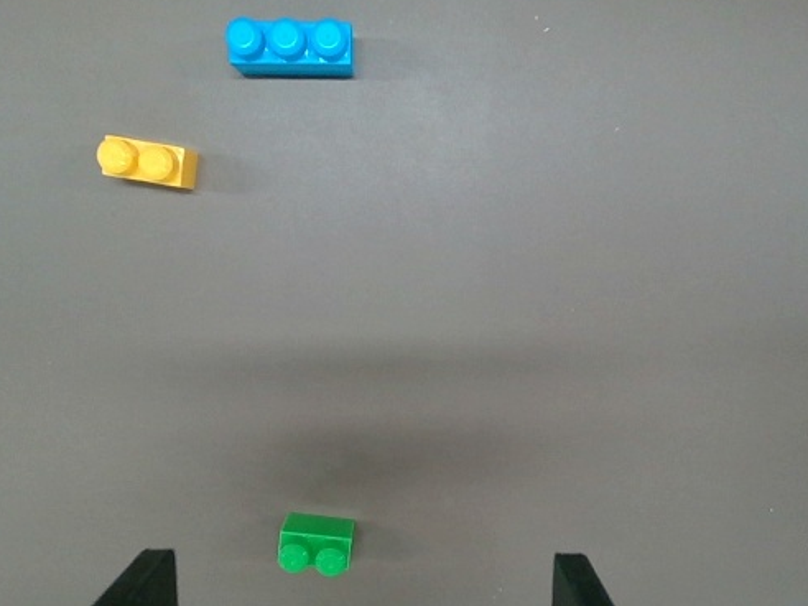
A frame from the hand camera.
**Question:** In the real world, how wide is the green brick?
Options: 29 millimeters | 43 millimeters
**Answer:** 43 millimeters

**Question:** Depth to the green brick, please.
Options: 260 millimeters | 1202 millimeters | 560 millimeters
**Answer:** 560 millimeters

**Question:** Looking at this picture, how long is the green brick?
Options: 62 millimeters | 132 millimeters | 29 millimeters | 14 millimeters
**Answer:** 62 millimeters

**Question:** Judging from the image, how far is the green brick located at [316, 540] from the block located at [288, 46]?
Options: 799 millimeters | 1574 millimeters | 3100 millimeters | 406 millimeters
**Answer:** 406 millimeters

